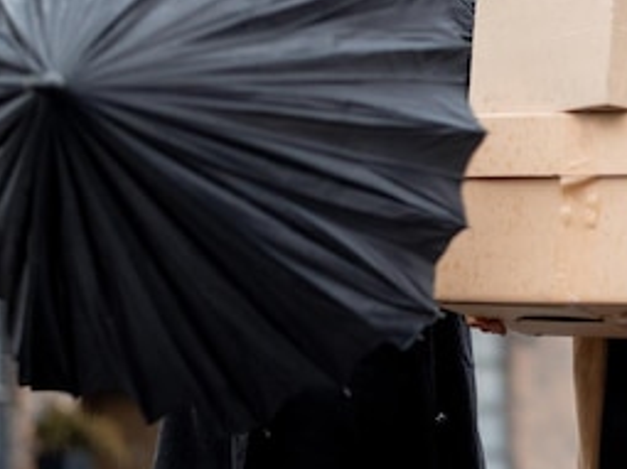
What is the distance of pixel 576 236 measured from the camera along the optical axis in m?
3.03

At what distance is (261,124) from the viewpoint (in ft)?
8.96

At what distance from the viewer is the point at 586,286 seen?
3.00 m

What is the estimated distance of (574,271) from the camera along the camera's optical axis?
3.02 m

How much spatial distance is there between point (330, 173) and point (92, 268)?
354mm

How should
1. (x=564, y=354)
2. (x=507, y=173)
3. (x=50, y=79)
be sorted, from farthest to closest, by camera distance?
1. (x=564, y=354)
2. (x=507, y=173)
3. (x=50, y=79)

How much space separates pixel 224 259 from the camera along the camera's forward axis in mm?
2747

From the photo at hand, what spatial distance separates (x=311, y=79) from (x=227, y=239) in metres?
0.26

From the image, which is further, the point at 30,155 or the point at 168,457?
the point at 168,457

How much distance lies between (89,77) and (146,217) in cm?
21

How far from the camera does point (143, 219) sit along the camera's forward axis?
2.73m

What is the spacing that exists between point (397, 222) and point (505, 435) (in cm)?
2196

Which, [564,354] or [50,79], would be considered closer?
[50,79]

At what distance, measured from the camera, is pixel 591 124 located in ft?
10.0

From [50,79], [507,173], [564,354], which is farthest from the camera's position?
[564,354]

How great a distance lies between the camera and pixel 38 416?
58.3 feet

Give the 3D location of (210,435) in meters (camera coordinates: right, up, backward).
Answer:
(-0.17, -0.34, -3.39)

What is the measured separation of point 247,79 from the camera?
2.74 m

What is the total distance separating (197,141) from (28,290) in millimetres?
346

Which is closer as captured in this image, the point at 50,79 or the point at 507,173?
the point at 50,79

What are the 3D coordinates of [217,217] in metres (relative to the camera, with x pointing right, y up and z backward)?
(-0.13, 0.02, -2.71)

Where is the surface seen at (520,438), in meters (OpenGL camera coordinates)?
(2.54, -2.52, -24.55)

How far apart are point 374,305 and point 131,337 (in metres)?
0.35
